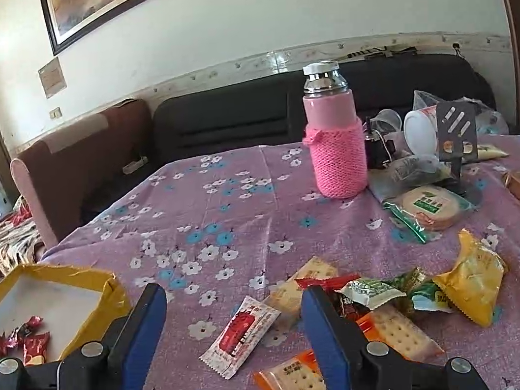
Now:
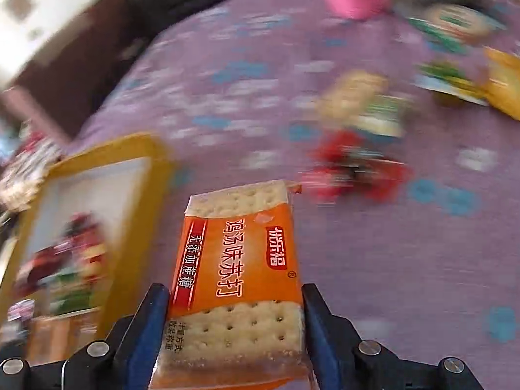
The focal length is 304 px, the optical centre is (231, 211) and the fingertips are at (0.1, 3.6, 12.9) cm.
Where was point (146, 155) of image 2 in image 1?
[105, 293]
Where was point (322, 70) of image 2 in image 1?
[284, 251]
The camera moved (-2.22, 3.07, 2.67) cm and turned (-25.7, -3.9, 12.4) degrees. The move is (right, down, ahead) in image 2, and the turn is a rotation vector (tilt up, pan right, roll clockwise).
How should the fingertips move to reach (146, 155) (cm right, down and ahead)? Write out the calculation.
Same point in image 1: (105, 293)
Lens distortion: too large to triangulate
Depth ≈ 32.3 cm
Right of the camera ≈ -9.4 cm
Down from the camera ≈ -6.3 cm
Offset = (right, down, depth) − fingertips = (-9.4, -6.3, 32.3) − (0.1, 3.6, 12.9) = (-9.5, -9.9, 19.4) cm
Would the fingertips close on that exact spot? no
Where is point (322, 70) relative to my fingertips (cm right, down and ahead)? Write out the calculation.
Same point in image 1: (284, 251)
Lens distortion: too large to triangulate
Depth ≈ 28.3 cm
Right of the camera ≈ 9.6 cm
Down from the camera ≈ -14.9 cm
Offset = (right, down, depth) − fingertips = (9.6, -14.9, 28.3) − (0.1, 3.6, 12.9) = (9.5, -18.5, 15.4) cm
Would the fingertips close on that exact spot? no
